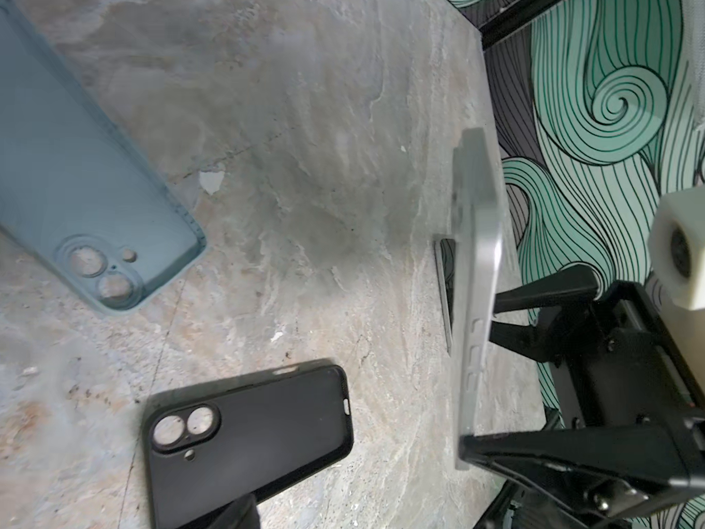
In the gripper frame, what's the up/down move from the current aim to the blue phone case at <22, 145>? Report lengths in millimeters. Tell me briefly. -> Estimate: 78 millimeters up.
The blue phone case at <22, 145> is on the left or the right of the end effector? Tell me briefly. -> From what I can see, left.
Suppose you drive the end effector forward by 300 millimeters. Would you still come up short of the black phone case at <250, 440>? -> no
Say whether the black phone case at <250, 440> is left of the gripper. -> yes
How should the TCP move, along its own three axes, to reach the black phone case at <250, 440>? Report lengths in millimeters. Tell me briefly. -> Go 94 millimeters left, 98 millimeters down and 119 millimeters forward.
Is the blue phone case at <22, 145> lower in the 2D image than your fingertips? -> No.
